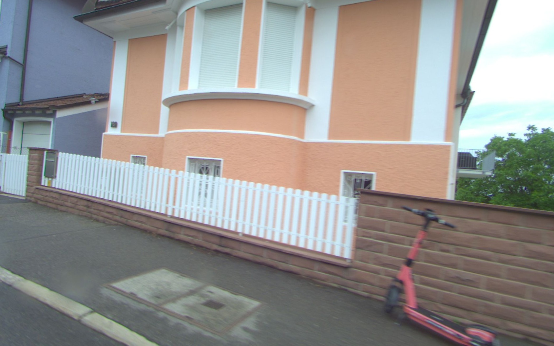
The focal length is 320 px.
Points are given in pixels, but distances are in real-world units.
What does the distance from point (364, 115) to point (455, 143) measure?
1.66m

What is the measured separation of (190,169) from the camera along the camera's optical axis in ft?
22.9

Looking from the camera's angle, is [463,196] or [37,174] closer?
[37,174]

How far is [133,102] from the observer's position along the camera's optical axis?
9111 mm

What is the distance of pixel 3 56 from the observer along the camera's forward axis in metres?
12.1

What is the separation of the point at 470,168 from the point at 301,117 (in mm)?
13645

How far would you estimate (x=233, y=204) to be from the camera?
5.26 meters

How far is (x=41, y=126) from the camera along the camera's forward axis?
1193cm

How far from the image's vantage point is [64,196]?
7.01 metres

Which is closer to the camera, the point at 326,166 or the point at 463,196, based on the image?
the point at 326,166

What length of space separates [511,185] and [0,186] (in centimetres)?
2750

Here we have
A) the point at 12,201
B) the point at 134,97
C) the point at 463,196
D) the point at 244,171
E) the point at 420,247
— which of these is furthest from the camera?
the point at 463,196

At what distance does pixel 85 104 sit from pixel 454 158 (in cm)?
1218

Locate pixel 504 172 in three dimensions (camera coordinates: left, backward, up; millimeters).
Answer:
(-15186, -22133, 15)

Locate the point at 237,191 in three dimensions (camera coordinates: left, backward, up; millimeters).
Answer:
(650, -5256, -289)

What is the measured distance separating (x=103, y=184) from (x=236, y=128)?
302cm

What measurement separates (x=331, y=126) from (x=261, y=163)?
160 cm

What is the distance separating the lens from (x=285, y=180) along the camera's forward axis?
21.3ft

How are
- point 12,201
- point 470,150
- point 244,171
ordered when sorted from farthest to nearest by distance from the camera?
point 470,150 > point 12,201 > point 244,171

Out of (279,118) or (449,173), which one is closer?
(449,173)

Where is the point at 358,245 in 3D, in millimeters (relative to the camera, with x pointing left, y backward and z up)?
(-1521, -6066, -1310)

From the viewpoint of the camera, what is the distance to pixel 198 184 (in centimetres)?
560

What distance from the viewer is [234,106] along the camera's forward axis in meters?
6.52
